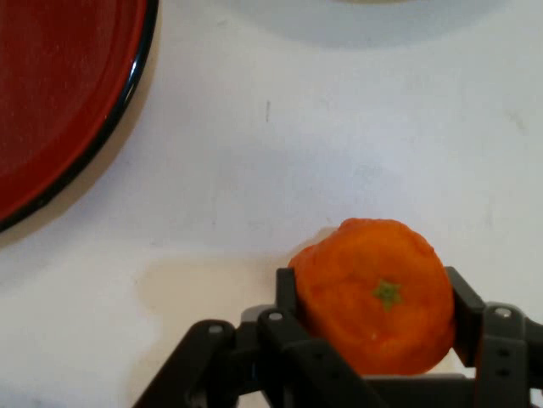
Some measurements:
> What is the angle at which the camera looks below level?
Roughly 87 deg
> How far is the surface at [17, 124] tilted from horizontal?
Roughly 10 deg
